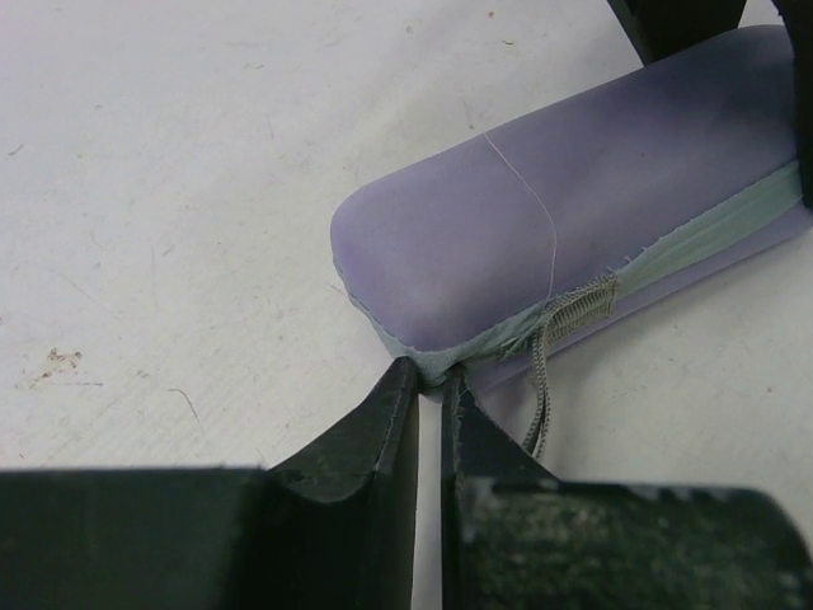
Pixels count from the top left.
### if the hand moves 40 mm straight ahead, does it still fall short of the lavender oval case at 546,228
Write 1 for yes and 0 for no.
0

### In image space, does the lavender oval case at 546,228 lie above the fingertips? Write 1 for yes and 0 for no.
1

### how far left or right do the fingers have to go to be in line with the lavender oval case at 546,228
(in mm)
29 mm to the right

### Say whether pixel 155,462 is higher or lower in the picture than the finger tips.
lower

